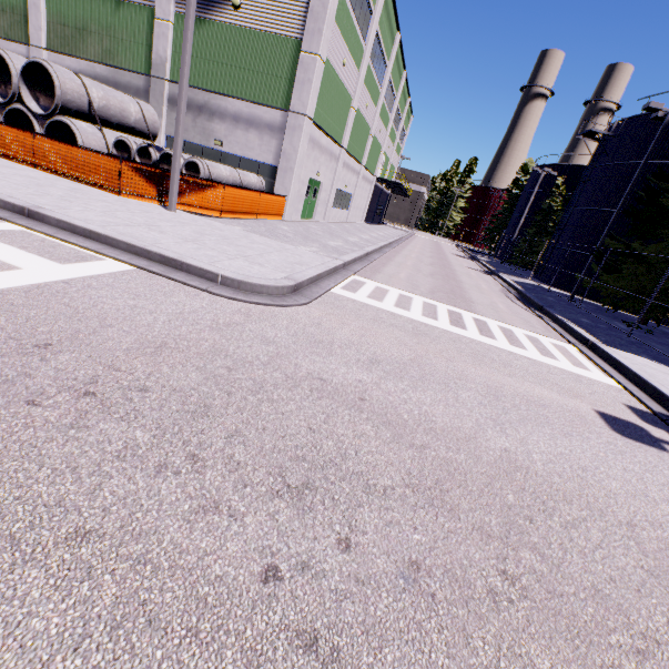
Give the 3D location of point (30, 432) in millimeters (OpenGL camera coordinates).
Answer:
(-2109, -678, -2419)

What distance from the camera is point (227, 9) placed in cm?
1737

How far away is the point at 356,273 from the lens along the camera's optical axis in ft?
37.4

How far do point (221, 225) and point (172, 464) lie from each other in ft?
33.1

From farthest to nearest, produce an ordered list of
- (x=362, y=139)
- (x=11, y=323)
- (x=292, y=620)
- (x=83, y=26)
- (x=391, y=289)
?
(x=362, y=139)
(x=83, y=26)
(x=391, y=289)
(x=11, y=323)
(x=292, y=620)

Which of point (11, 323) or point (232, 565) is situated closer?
point (232, 565)

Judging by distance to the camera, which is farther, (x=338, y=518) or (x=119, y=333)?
(x=119, y=333)

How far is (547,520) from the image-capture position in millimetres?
3027

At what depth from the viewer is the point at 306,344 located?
16.8 ft

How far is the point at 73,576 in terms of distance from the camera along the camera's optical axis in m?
1.71

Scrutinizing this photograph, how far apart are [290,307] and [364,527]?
4499 mm

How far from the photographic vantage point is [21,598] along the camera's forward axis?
157 cm

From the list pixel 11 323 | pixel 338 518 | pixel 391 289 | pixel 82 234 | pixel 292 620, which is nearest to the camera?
pixel 292 620

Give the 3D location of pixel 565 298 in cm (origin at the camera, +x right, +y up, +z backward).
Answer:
(1302, 199, -2028)

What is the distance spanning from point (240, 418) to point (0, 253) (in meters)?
4.91

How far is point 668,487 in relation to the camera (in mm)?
4121

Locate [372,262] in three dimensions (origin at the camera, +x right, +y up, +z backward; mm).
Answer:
(1540, 2946, -14635)

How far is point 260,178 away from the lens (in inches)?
725

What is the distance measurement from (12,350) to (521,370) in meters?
7.40

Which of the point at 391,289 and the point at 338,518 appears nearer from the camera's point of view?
the point at 338,518

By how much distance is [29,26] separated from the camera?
1982cm

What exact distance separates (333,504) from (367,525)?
28cm

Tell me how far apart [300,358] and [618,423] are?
5.07 m
